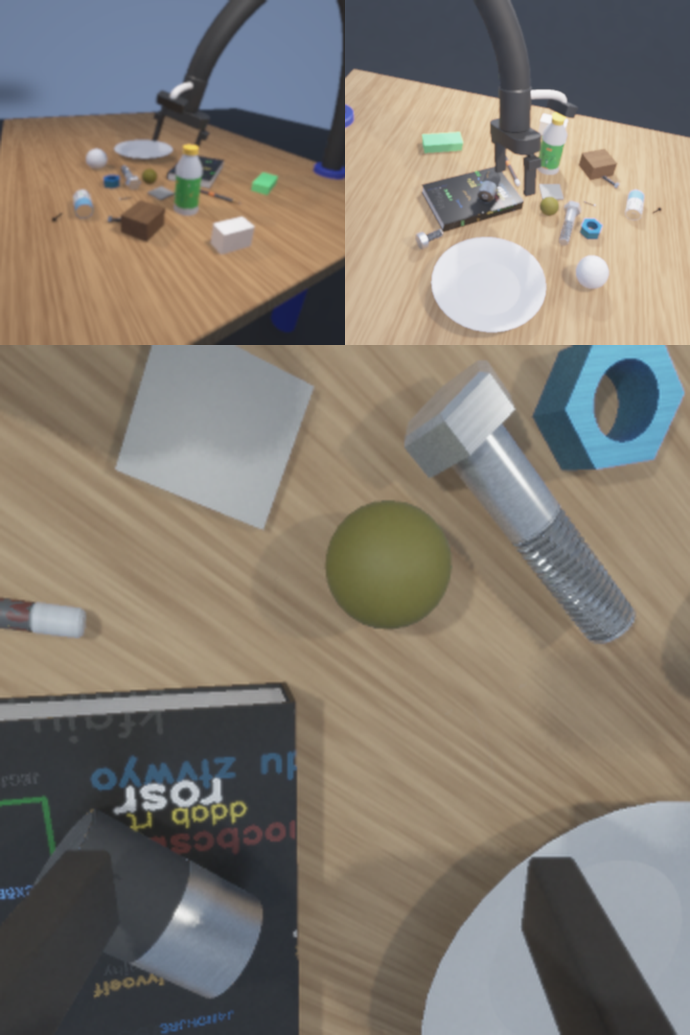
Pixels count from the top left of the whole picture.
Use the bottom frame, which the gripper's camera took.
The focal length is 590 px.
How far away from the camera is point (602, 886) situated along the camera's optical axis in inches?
10.90

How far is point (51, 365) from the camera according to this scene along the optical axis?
166 millimetres

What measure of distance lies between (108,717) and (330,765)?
83 millimetres

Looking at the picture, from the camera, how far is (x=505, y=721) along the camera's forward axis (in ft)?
0.784

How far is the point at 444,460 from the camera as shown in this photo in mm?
176

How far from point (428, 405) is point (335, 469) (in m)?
0.036

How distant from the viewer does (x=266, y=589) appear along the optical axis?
0.199m

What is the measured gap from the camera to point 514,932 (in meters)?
0.272

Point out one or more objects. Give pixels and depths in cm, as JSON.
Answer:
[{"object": "nut", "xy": [637, 405], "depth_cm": 19.9}, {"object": "tile", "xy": [215, 428], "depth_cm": 17.6}, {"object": "ball", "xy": [387, 565], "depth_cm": 16.6}, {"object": "plate", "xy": [663, 907], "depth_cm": 29.2}, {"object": "battery", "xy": [169, 910], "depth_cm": 17.0}, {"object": "bolt", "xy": [516, 496], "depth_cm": 18.4}]

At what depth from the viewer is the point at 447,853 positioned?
0.253m

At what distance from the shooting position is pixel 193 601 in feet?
0.639

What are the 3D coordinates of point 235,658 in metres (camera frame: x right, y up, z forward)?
(-0.038, 0.011, 0.204)

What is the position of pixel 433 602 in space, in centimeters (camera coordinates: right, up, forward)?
(2.7, 2.7, 17.8)
